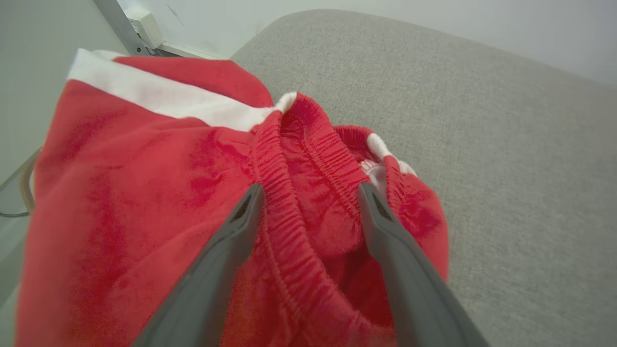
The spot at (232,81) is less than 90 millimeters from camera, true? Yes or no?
No
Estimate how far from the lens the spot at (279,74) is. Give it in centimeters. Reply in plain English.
The distance from the camera to the spot at (279,74) is 21.0 centimeters.
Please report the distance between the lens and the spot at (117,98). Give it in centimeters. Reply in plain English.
In this image, the depth of the spot at (117,98) is roughly 13.3 centimeters.
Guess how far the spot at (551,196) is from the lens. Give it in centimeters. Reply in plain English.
The camera sees the spot at (551,196) at a depth of 14.2 centimeters.
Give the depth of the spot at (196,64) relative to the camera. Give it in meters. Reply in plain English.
From the lens, the spot at (196,64) is about 0.159 meters away.
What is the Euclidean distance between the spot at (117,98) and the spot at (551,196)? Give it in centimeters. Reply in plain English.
The segment joining the spot at (117,98) and the spot at (551,196) has a length of 27.4 centimeters.
